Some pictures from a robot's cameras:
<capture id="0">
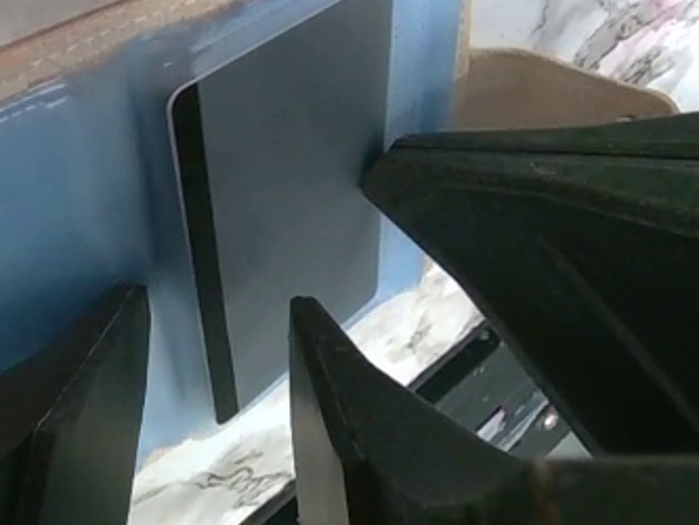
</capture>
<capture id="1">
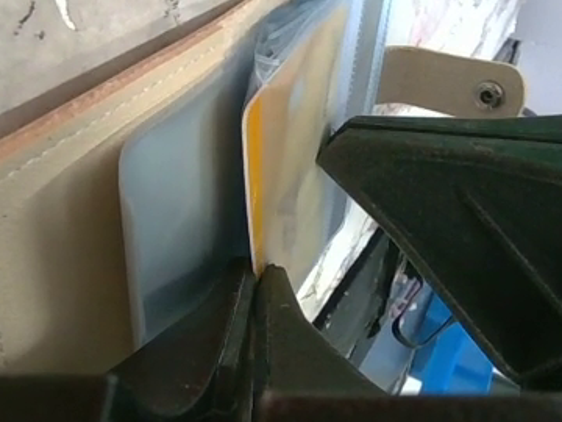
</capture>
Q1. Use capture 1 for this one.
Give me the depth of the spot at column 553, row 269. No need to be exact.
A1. I'd say 15 centimeters.

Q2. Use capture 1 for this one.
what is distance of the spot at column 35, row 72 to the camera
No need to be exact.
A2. Around 8 centimeters.

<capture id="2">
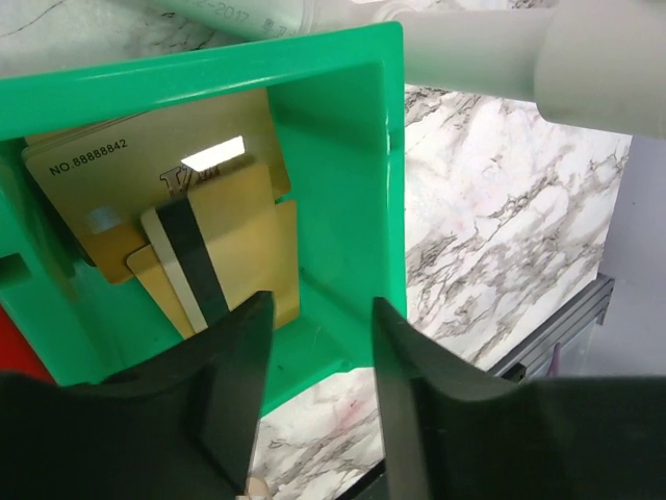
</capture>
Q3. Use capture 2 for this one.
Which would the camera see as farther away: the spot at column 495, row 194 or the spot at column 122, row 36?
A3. The farther one is the spot at column 495, row 194.

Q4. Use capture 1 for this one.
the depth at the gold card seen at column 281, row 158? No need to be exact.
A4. Somewhere near 14 centimeters.

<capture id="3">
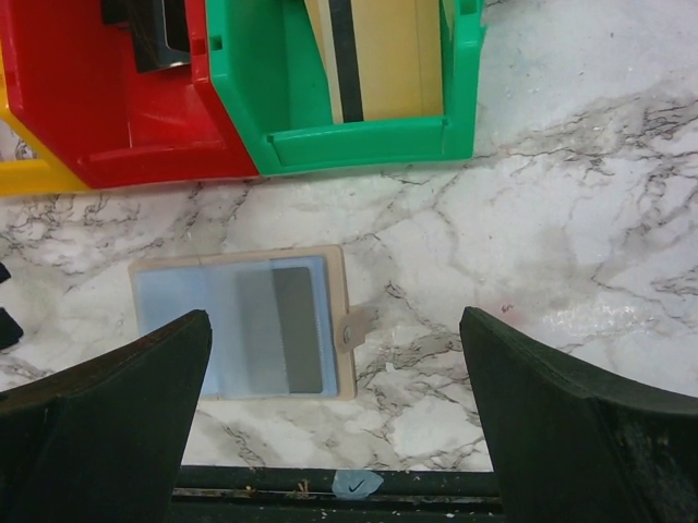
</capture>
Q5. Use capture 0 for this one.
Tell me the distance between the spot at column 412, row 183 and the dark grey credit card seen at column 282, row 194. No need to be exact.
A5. approx 3 centimeters

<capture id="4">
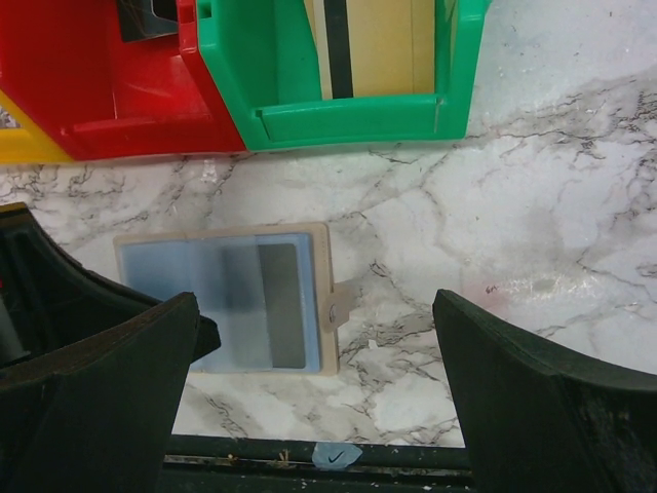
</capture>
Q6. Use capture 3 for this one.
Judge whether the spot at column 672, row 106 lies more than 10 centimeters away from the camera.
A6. yes

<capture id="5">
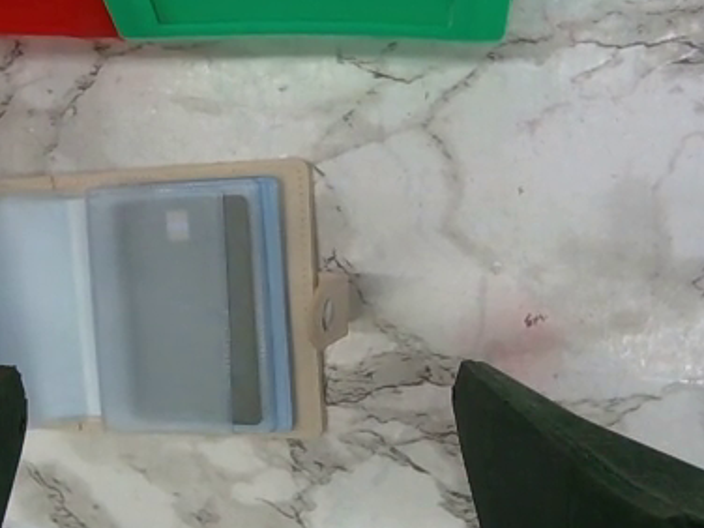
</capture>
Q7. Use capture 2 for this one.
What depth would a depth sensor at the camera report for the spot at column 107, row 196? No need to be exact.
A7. It's about 14 centimeters away.

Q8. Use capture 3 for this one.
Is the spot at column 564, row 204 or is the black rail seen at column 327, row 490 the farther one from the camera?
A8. I'd go with the black rail seen at column 327, row 490.

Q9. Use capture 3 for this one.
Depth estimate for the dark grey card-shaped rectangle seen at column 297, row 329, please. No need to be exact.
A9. Approximately 28 centimeters.

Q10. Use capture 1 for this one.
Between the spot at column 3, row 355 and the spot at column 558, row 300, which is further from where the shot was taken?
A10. The spot at column 558, row 300, I'd say.

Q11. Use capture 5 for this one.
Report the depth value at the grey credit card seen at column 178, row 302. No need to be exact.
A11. Depth: 27 centimeters.

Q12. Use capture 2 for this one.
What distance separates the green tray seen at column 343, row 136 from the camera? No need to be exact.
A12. Its depth is about 14 centimeters.

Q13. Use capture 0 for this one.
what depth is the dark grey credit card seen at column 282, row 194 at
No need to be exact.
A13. Looks like 16 centimeters.

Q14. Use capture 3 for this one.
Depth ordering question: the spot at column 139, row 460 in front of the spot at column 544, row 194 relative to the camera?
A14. yes

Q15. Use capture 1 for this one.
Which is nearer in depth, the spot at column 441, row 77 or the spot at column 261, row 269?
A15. The spot at column 261, row 269 is closer to the camera.

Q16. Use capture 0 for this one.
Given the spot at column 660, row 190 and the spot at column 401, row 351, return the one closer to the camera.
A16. I'd say the spot at column 660, row 190.

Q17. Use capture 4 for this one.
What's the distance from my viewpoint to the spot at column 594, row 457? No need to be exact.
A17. Roughly 6 centimeters from the viewpoint.

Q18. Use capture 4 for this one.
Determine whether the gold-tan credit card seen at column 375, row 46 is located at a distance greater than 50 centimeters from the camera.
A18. no

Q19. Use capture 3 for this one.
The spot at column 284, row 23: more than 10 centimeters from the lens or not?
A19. yes

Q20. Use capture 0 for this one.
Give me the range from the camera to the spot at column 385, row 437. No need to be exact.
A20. I'd estimate 9 centimeters.

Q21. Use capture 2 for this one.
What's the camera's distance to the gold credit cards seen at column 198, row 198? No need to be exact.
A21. Depth: 16 centimeters.

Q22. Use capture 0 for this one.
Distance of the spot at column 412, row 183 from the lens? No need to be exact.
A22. Estimated at 17 centimeters.

